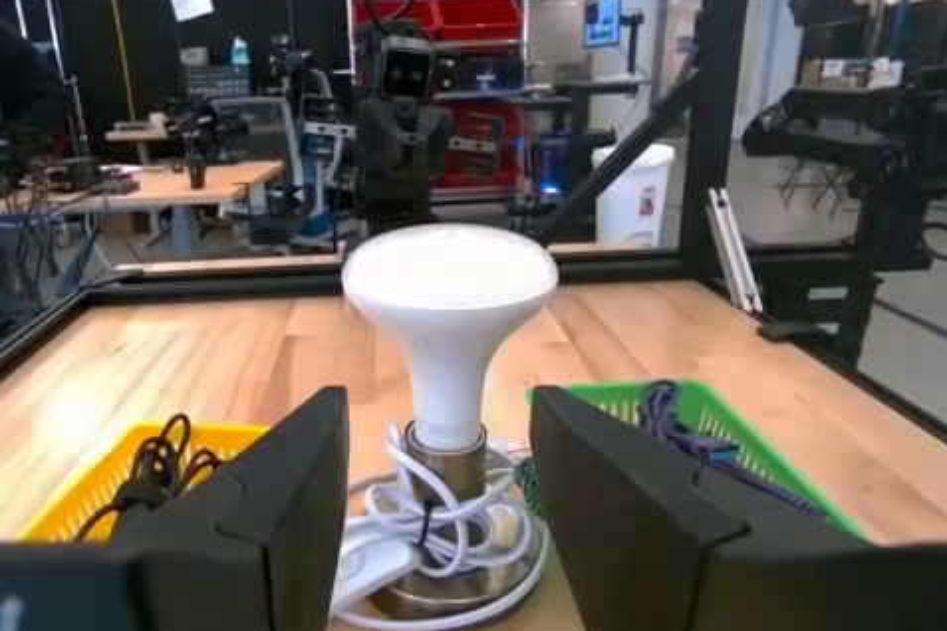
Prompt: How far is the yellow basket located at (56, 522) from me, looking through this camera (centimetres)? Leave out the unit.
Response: 30.6

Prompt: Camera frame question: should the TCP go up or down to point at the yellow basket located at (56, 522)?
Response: down

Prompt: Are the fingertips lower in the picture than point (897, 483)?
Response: no

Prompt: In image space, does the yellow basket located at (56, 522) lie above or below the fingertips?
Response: below

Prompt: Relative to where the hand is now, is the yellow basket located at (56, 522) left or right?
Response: left

